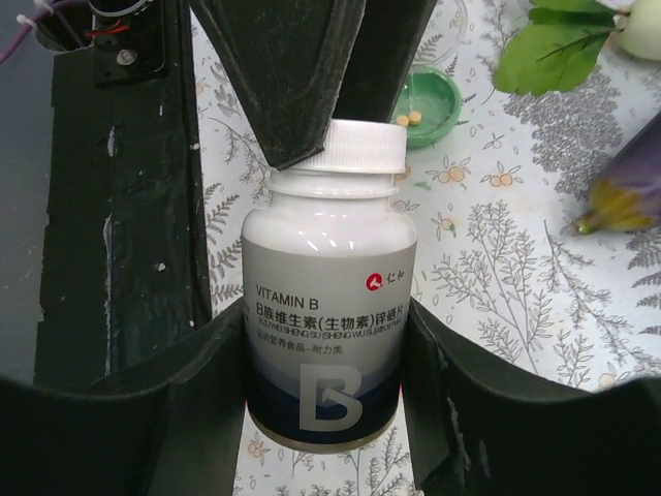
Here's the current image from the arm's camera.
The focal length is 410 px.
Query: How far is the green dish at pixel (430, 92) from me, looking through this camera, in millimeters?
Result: 326 mm
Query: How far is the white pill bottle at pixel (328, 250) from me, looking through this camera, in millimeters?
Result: 98 mm
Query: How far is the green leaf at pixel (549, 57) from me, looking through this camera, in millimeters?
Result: 325 mm
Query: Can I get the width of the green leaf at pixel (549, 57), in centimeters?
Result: 5.0 cm
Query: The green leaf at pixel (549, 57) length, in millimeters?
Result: 76 mm
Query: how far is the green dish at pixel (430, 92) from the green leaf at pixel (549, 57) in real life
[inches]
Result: 4.0 in
